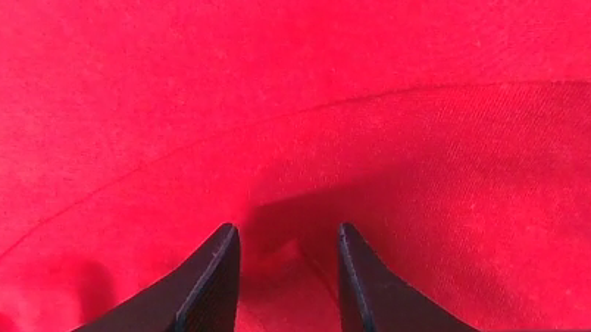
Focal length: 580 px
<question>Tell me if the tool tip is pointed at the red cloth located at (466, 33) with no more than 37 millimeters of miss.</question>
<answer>no</answer>
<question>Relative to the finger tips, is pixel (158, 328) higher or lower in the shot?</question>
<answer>lower</answer>
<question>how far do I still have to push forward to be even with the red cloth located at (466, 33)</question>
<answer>about 3.0 centimeters</answer>
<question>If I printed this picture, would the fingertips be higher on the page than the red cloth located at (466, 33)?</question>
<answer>no</answer>
